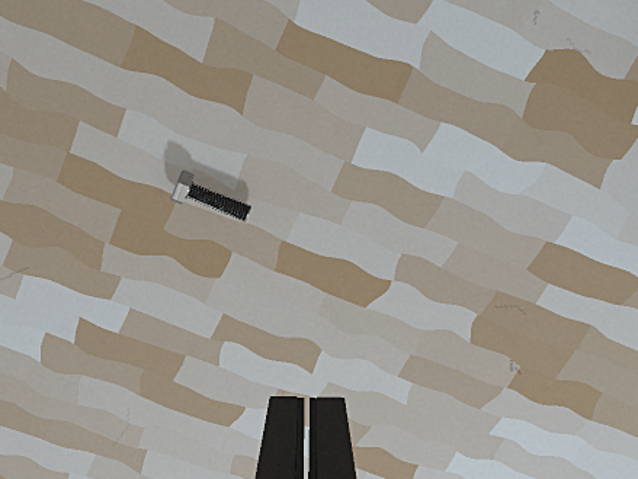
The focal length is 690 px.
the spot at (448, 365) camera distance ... 24.4 cm
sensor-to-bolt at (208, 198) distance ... 20.9 cm
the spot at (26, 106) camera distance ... 20.2 cm
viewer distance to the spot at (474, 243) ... 22.6 cm
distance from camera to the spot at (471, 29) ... 19.8 cm
